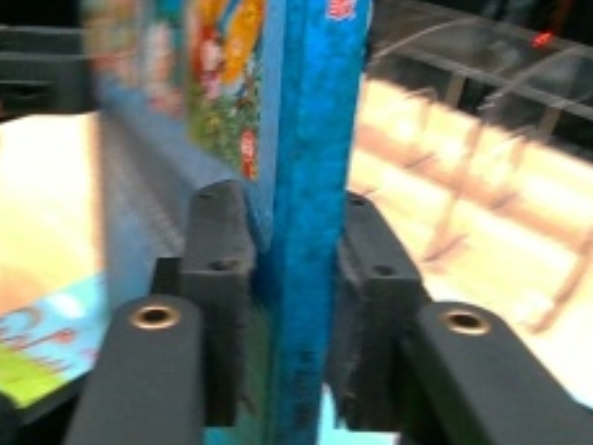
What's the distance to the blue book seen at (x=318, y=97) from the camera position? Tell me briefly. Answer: About 7.6 centimeters.
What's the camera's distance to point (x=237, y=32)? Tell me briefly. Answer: About 9.4 centimeters from the camera.
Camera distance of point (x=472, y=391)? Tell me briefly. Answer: Around 6.1 centimeters.
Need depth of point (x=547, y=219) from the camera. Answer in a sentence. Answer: It's 46.4 centimeters away.
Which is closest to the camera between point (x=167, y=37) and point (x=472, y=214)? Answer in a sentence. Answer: Pretty sure it's point (x=167, y=37).
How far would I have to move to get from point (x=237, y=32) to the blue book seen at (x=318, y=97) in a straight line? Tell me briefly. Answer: Just about 2.7 centimeters.
